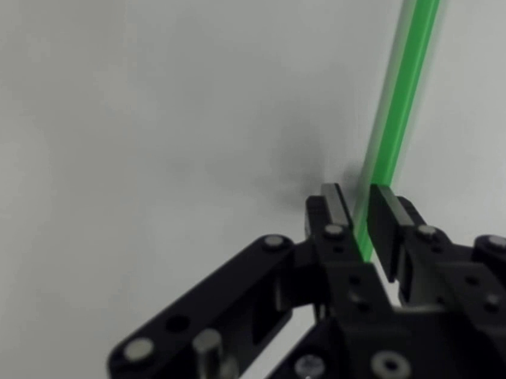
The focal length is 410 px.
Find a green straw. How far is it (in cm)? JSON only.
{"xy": [410, 66], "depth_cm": 15.9}
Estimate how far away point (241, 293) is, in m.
0.099
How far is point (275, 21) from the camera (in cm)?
15.6
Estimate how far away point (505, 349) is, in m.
0.073
